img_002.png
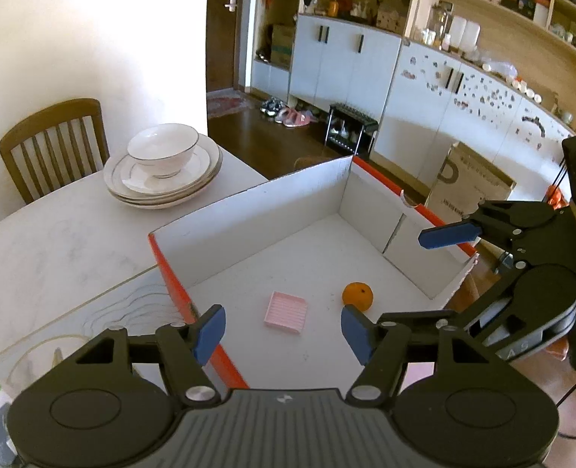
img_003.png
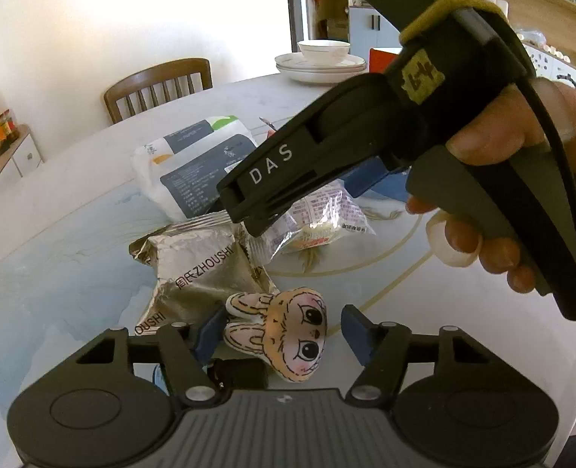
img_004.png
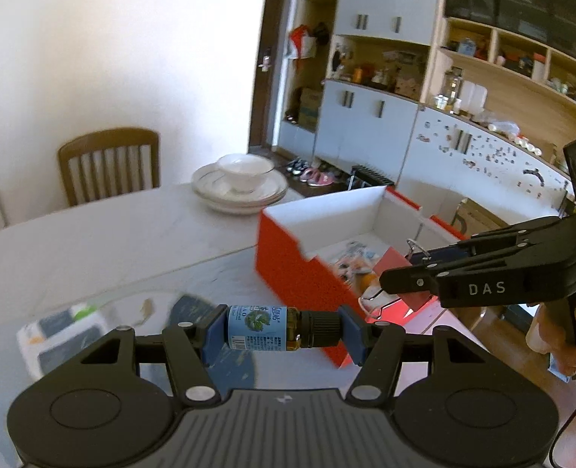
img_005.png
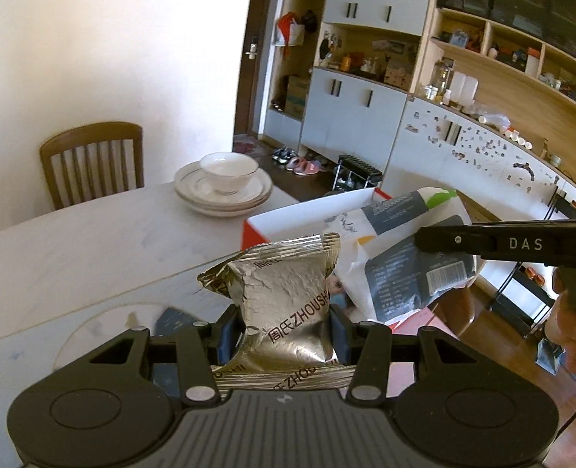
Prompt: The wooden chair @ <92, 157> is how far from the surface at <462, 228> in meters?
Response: About 1.238 m.

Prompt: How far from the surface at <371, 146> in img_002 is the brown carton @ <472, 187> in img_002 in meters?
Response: About 0.858 m.

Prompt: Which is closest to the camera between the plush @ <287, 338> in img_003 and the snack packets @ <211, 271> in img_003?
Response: The plush.

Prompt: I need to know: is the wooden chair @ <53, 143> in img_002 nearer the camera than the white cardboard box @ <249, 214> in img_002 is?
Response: Nope.

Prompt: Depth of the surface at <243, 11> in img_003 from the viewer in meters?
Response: About 0.980 m.

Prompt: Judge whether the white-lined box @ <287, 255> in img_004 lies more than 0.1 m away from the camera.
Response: Yep.

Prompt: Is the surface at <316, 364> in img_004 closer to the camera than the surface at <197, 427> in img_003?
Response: Nope.

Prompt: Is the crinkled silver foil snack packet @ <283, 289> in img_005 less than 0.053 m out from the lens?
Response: Nope.

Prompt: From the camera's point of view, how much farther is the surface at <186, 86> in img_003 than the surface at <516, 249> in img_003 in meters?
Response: About 0.939 m.

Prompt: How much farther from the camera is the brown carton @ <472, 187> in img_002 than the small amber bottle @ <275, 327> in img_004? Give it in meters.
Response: 1.213 m.

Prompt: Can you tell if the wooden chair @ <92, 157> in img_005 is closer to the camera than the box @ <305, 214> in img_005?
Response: Nope.

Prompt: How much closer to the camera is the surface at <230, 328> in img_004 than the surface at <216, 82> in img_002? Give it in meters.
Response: 2.549 m.

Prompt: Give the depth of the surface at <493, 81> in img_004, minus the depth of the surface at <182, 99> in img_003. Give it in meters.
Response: 0.867 m.

